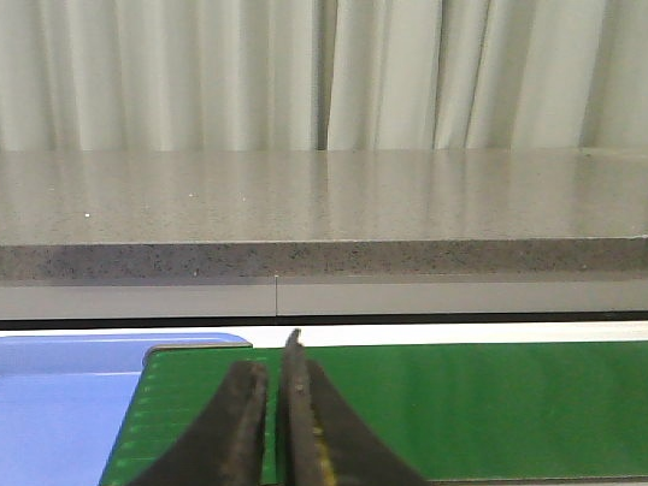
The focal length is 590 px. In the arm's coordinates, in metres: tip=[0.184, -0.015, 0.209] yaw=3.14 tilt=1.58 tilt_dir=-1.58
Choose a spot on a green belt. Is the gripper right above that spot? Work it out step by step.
Green belt: pixel (467, 403)
Where the gripper would land: below the picture
Gap right in the picture ≈ 0.115 m
Gap up in the picture ≈ 0.216 m
Picture right, in the arm's axes = (cos(yaw), sin(yaw)) = (cos(3.14), sin(3.14)) = (-1.000, 0.002)
Picture up, in the arm's axes = (-sin(yaw), cos(yaw)) = (-0.002, -1.000)
Move = gap right × picture right + gap up × picture up = 0.115 × (-1.000, 0.002) + 0.216 × (-0.002, -1.000) = (-0.115, -0.216) m
New position = tip + move = (0.184, -0.015) + (-0.115, -0.216) = (0.069, -0.231) m
Distance to move = √((-0.115)² + (-0.216)²) = 0.245 m
Lined up (within 0.02 m)? 0.245 ≥ 0.02, so no
